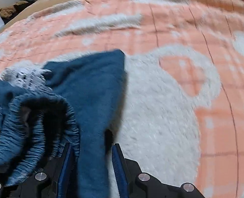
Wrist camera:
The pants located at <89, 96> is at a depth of 14.5 centimetres.
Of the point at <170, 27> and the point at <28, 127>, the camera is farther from the point at <170, 27>.
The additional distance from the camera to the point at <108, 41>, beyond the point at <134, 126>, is 9.0 centimetres.
